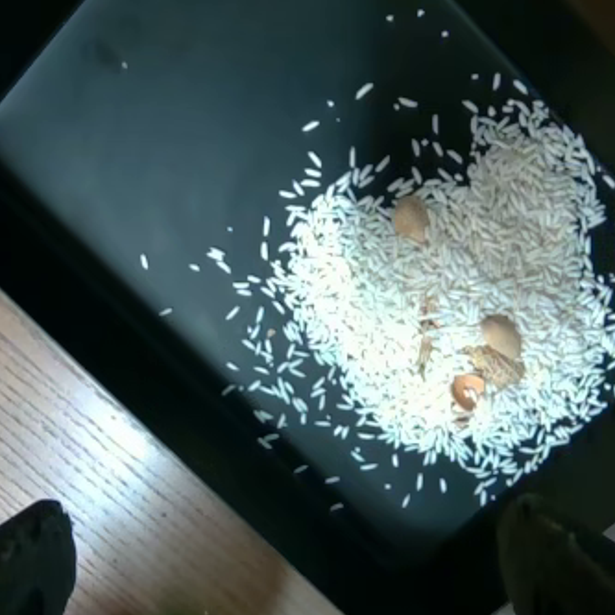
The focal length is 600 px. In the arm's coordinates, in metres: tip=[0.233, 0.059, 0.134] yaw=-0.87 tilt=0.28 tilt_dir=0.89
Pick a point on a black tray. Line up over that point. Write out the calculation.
Black tray: at (85, 159)
Going straight down, the gripper lands at: (298, 338)
Gap right in the image ≈ -0.082 m
Gap up in the image ≈ 0.068 m
Image right, in the arm's axes = (cos(yaw), sin(yaw)) = (cos(-0.87), sin(-0.87)) = (0.645, -0.764)
Image up, in the arm's axes = (-sin(yaw), cos(yaw)) = (0.764, 0.645)
Move = gap right × image right + gap up × image up = -0.082 × (0.645, -0.764) + 0.068 × (0.764, 0.645) = (-0.001, 0.107) m
Target = tip + move = (0.233, 0.059) + (-0.001, 0.107) = (0.232, 0.166) m
Distance to move = √((-0.001)² + 0.107²) = 0.107 m
Lined up before moving (within 0.02 m)? 0.107 ≥ 0.02, so no
